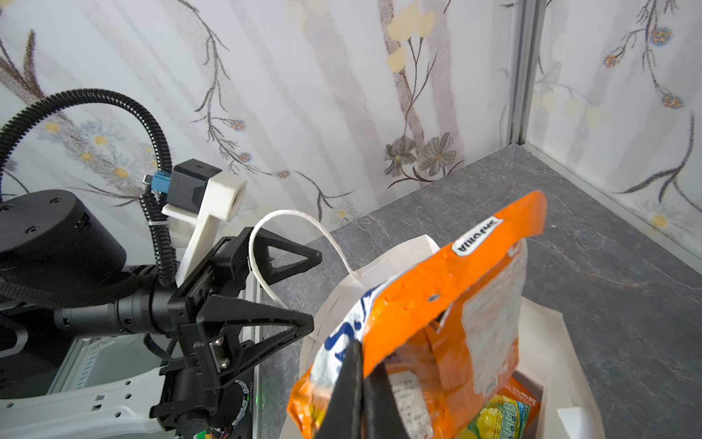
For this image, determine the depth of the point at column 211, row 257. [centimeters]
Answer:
~23.7 centimeters
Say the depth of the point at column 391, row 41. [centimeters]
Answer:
~44.2 centimeters
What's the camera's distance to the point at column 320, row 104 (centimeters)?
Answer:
~48.5 centimeters
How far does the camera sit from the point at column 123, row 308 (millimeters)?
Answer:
~215 millimeters
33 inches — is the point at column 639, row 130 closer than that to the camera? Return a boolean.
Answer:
true
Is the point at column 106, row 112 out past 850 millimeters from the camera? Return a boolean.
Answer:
false
